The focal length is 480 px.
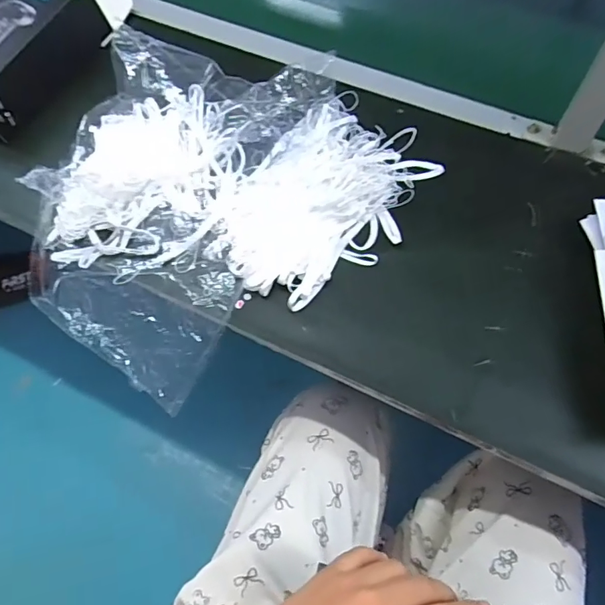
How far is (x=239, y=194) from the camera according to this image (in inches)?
17.46

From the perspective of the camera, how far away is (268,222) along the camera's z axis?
43.6 cm

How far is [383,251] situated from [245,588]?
316 mm

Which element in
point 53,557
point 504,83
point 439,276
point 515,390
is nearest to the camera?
point 515,390

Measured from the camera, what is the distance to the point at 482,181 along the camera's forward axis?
1.559ft

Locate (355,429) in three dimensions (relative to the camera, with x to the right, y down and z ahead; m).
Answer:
(0.056, 0.135, 0.508)

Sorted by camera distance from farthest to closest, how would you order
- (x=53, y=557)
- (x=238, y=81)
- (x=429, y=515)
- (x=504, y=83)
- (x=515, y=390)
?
1. (x=53, y=557)
2. (x=504, y=83)
3. (x=429, y=515)
4. (x=238, y=81)
5. (x=515, y=390)

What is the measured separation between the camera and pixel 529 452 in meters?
0.366

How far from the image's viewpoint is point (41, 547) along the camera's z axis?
1233 mm

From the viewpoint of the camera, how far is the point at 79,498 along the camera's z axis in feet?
4.164

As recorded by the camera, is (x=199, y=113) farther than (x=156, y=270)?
Yes

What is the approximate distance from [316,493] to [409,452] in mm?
140

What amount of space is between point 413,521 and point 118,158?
1.627ft

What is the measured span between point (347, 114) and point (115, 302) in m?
0.285

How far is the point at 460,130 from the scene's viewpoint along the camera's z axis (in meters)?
0.498

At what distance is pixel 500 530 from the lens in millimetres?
463

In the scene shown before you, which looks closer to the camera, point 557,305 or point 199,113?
point 557,305

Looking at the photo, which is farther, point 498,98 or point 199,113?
point 498,98

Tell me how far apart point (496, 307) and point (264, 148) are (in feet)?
0.879

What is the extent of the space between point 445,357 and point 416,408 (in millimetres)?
49

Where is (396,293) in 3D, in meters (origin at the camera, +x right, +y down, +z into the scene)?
(0.082, -0.008, 0.420)

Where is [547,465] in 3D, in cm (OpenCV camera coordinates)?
(18.5, 12.3, 36.2)

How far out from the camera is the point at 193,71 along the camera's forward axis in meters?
0.495
